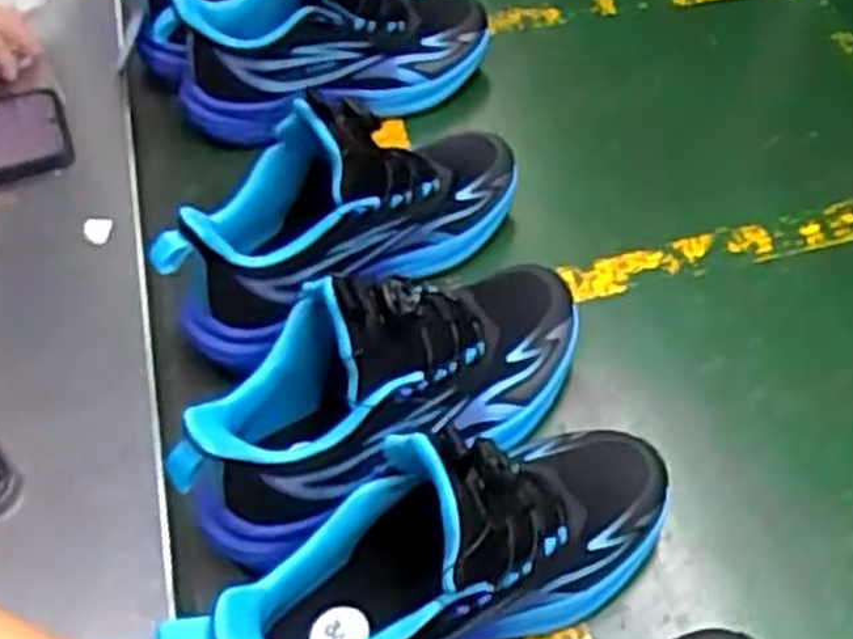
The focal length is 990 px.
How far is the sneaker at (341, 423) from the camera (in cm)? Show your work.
Edges: (173, 485), (569, 285)
Physical span parallel to the image plane ≈ 23.9 cm
Apparent span = sqrt((569 - 173)^2 + (485 - 285)^2) = 444 px
Distance from the camera = focal length * physical span / apparent span = 990 * 23.9 / 444 = 53.3 cm
